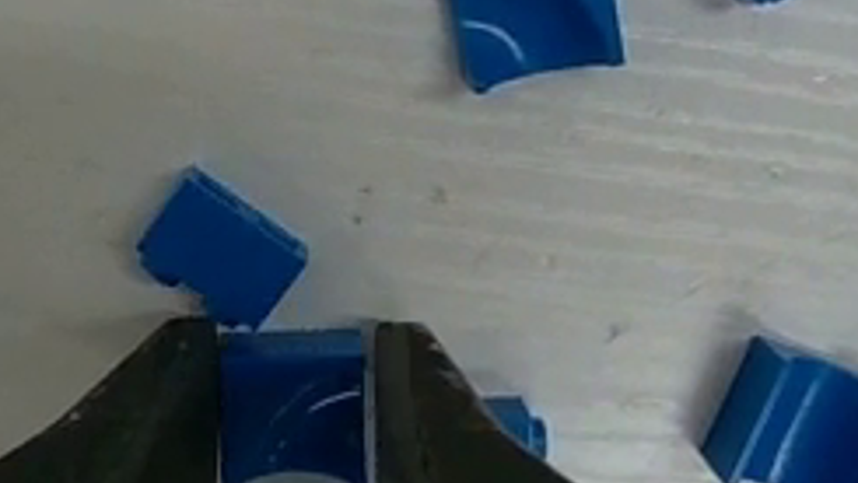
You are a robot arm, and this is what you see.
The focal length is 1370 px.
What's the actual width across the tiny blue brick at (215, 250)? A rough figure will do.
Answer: roughly 15 mm
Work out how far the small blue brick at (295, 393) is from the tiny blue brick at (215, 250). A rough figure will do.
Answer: roughly 18 mm
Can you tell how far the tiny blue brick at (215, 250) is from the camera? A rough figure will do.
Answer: roughly 144 mm
